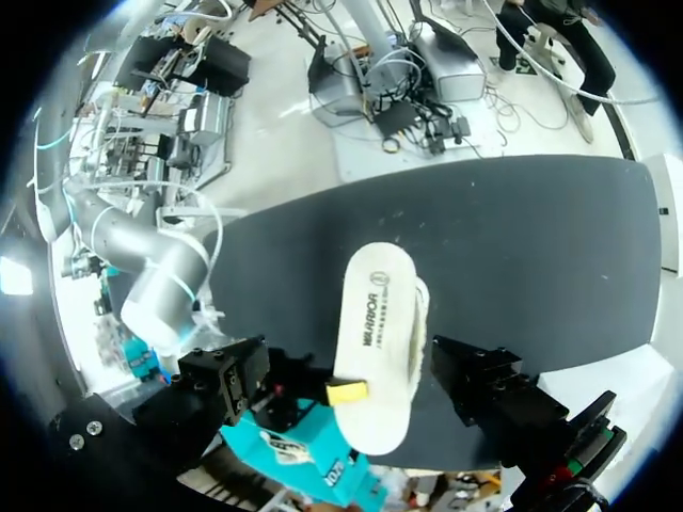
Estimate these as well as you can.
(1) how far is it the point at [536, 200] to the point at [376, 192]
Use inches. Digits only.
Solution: 10.3
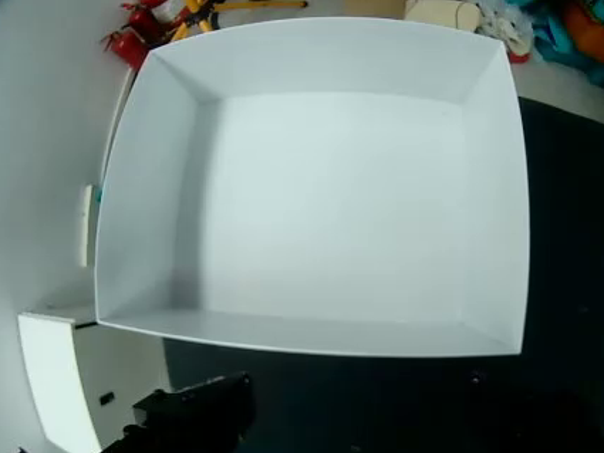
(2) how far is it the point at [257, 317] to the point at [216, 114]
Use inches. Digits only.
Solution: 11.2
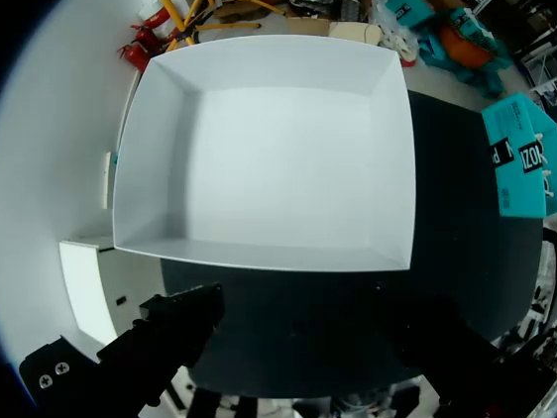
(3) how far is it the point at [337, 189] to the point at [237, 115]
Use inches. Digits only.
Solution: 8.8
